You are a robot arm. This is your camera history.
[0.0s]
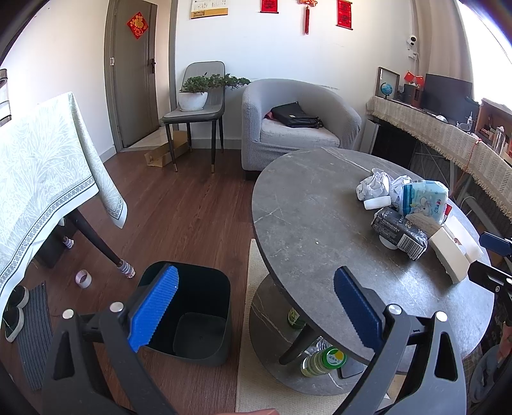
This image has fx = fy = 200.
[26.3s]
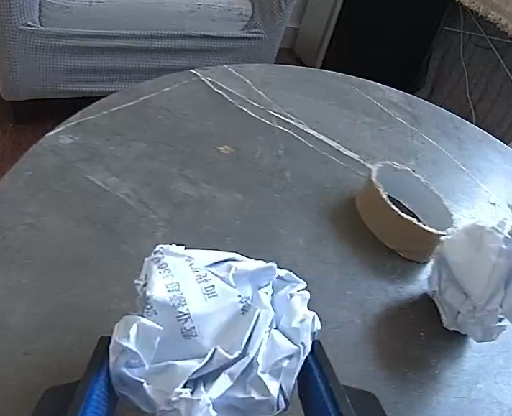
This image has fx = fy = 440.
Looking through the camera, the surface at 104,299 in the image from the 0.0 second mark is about 56.2 cm away.
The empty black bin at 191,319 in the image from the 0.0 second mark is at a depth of 56.2 cm.
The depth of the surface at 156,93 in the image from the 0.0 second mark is 208.8 cm.
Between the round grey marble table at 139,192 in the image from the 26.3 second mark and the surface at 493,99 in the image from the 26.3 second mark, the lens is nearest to the round grey marble table at 139,192 in the image from the 26.3 second mark.
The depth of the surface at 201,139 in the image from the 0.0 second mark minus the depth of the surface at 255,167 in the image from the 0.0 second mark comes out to 49.2 cm.
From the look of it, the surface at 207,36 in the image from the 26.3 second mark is 93.4 cm from the camera.
